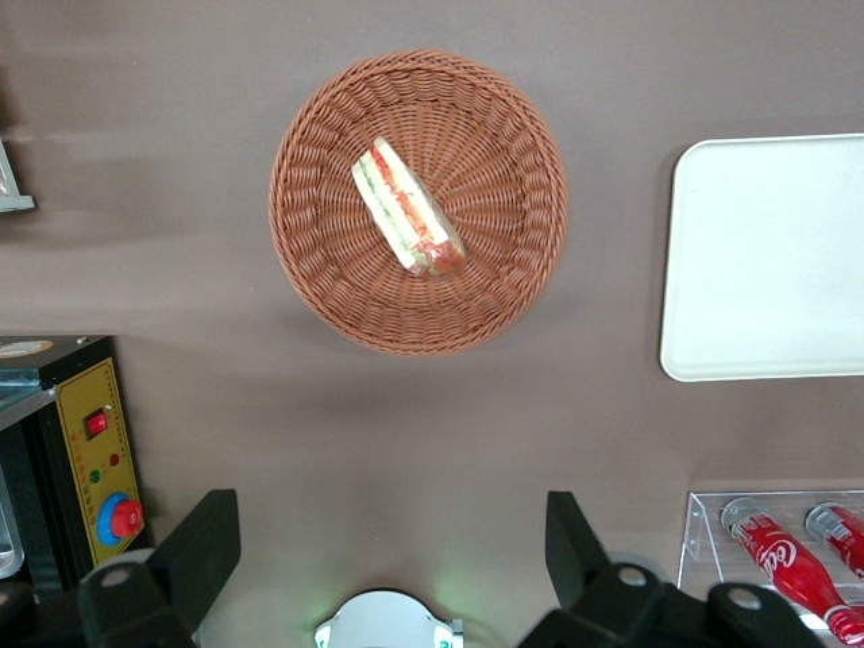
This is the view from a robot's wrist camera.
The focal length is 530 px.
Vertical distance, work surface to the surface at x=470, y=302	2 cm
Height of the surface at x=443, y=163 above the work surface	2 cm
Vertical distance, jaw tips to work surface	44 cm
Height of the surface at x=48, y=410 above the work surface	12 cm
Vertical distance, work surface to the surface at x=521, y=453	0 cm
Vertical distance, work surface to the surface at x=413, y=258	13 cm
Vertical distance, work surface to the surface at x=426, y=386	0 cm
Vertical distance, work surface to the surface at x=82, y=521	11 cm
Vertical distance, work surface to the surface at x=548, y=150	6 cm
